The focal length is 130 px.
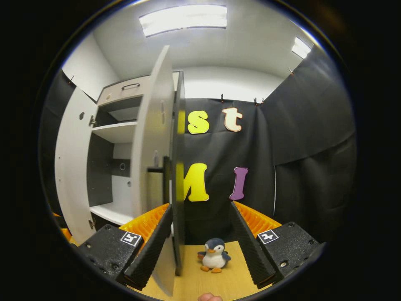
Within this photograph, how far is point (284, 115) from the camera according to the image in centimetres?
83.3

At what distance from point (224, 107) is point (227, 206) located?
95.2cm

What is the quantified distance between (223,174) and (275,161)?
47.9 centimetres

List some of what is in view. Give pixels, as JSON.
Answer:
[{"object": "toy penguin", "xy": [214, 256]}]

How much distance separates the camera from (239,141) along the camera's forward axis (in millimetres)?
993

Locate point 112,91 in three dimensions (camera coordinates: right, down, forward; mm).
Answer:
(-497, -407, 494)

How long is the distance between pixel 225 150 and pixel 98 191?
3.132 feet

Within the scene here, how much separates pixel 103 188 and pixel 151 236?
0.810m

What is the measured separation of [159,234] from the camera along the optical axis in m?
0.082

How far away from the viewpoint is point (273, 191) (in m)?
0.882

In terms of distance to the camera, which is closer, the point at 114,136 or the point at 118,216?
the point at 118,216

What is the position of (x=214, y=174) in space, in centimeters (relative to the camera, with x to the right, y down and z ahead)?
(10.5, 19.6, 90.3)

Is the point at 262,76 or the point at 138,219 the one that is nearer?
the point at 138,219

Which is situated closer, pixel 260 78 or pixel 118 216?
pixel 118 216

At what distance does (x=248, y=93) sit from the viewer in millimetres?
1207

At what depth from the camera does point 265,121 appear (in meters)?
1.051

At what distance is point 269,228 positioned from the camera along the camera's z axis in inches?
2.99

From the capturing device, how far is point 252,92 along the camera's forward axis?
121.8cm
